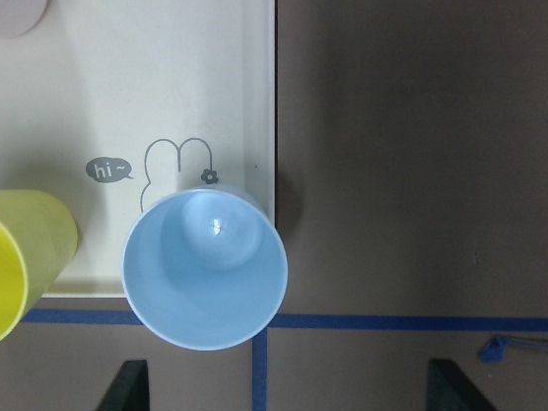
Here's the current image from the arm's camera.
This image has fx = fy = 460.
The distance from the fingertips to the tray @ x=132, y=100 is 18.9 centimetres.
